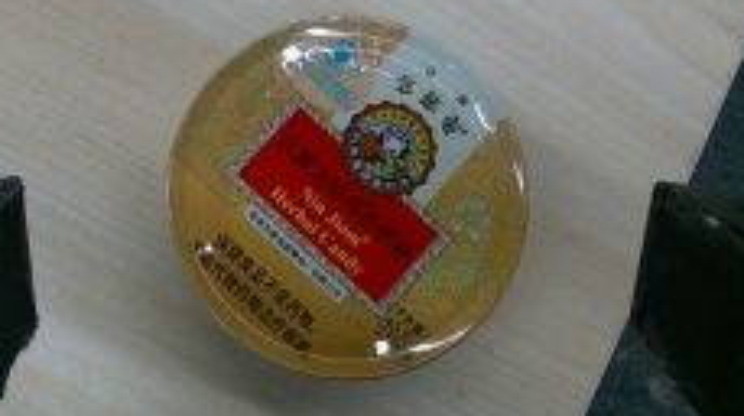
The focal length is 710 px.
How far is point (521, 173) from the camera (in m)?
0.137
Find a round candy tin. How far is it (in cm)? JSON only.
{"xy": [346, 193], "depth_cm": 13.4}
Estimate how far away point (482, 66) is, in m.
0.164
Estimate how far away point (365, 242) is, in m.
0.133
